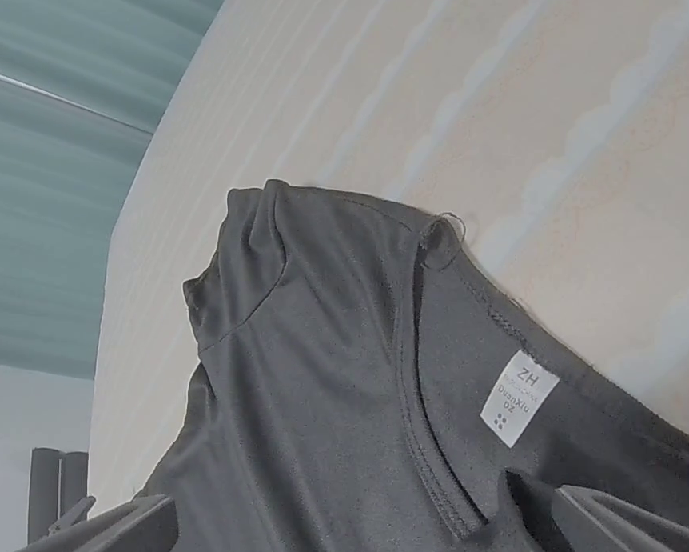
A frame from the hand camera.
I need the depth offset of the surface at column 189, row 366 relative to the surface at column 643, row 162, please. I need it in cm. Round it. Use a full sentence. In this image, the surface at column 189, row 366 is behind the surface at column 643, row 162 by roughly 28 cm.
Which has the larger depth value, the surface at column 500, row 277 or the surface at column 350, row 338? Use a full sentence. From the camera's viewpoint, the farther of the surface at column 500, row 277 and the surface at column 350, row 338 is the surface at column 350, row 338.
The surface at column 683, row 298 is how far from the camera in cm? Round it. Use a full sentence. The range from the camera to the surface at column 683, row 298 is 11 cm.
Estimate how far from the lens the surface at column 222, row 375 is. I need it in cm. Round it. Use a full sentence. The z-distance from the camera to the surface at column 222, row 375 is 29 cm.
